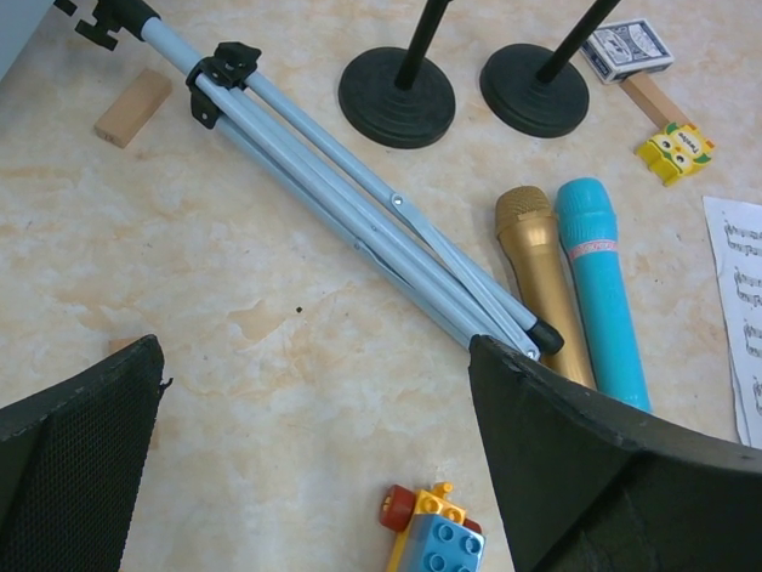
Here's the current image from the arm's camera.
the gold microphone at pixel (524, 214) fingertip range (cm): 32
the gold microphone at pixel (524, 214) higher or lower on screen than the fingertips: higher
